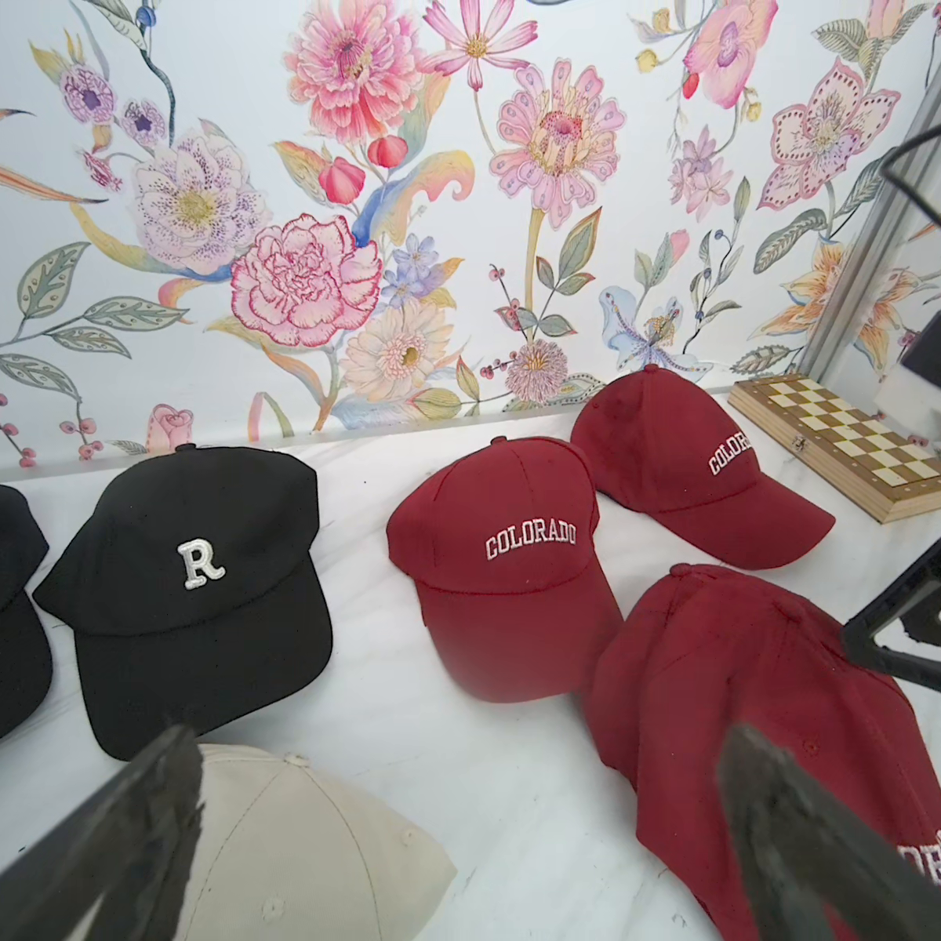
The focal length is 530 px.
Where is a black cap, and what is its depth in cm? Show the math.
Location: (184, 590)
Edge pixels: (142, 462), (251, 710)
Apparent size = √((251 - 142)² + (710 - 462)²) = 271 px
Physical size ≈ 19.6 cm
Depth = focal length × physical size / apparent size = 530 × 19.6 / 271 = 38.3 cm
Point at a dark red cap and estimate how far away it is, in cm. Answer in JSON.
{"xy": [749, 658], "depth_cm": 29.3}
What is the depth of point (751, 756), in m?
0.09
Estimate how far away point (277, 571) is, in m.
0.42
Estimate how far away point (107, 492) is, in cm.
40.4
